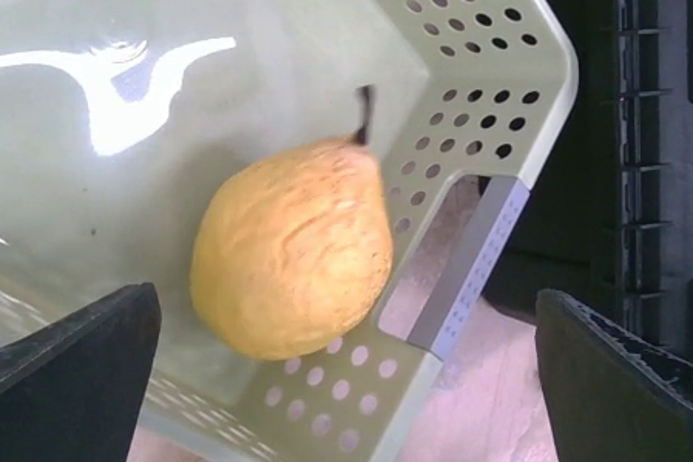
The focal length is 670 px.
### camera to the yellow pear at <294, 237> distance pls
~0.223 metres.

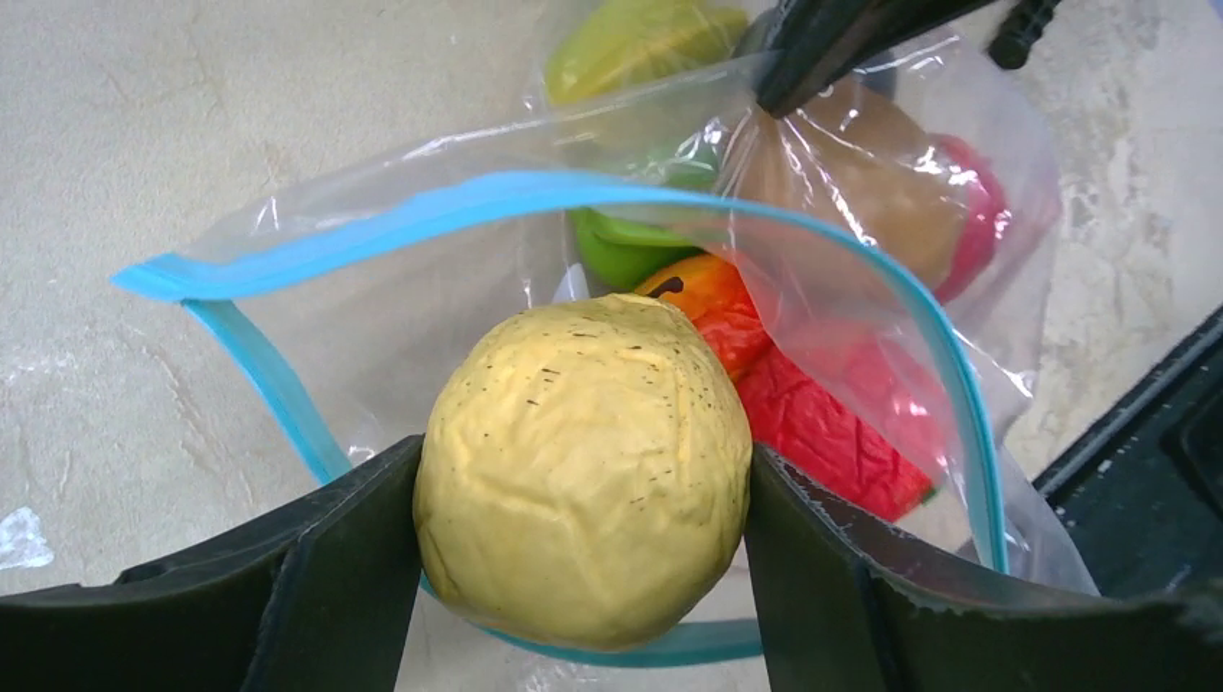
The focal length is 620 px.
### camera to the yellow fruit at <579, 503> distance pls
~0.106 metres.

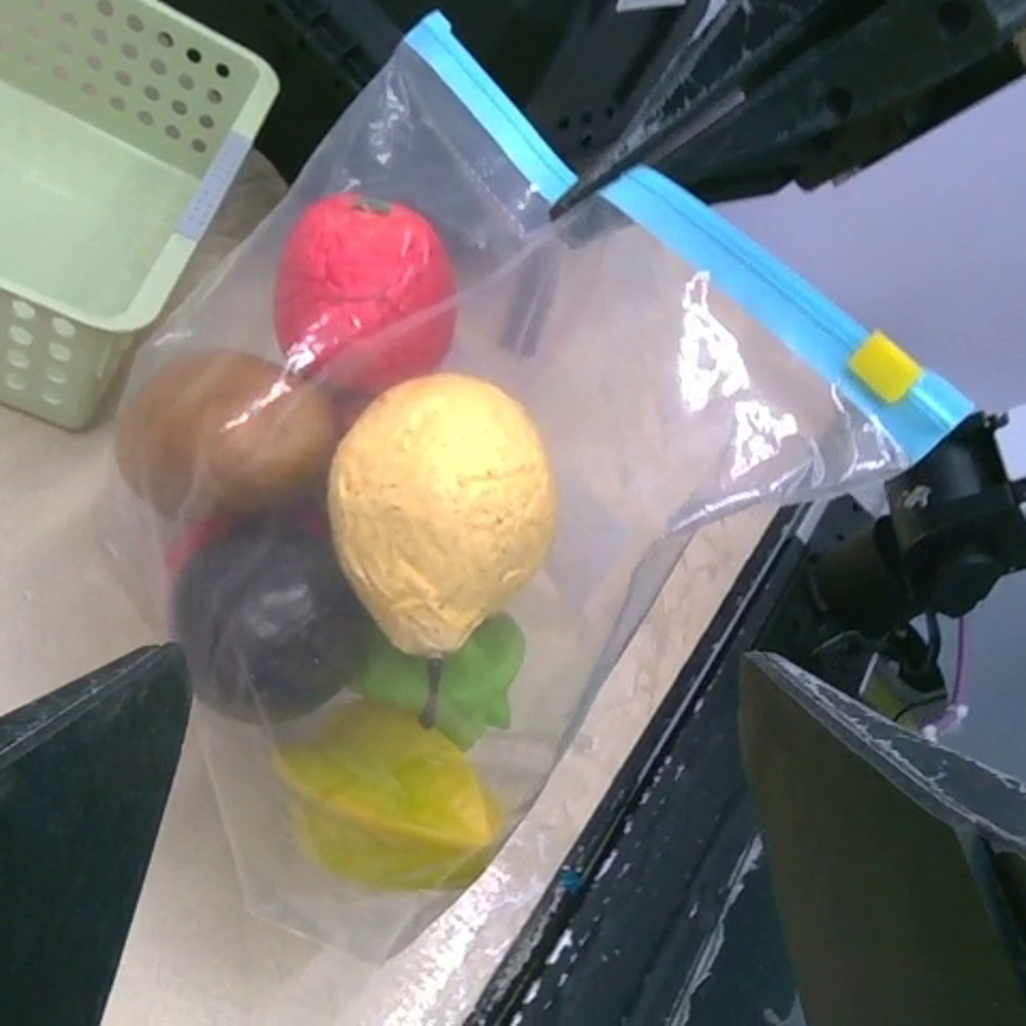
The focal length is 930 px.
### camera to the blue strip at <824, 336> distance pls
~0.211 metres.

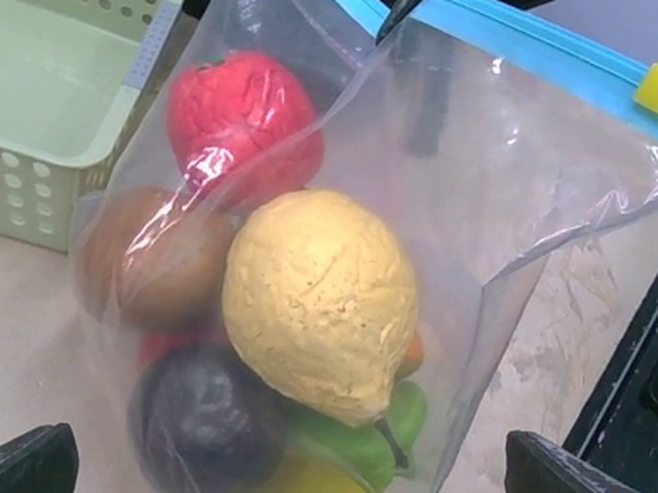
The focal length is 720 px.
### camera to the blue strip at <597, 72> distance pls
~0.184 metres.

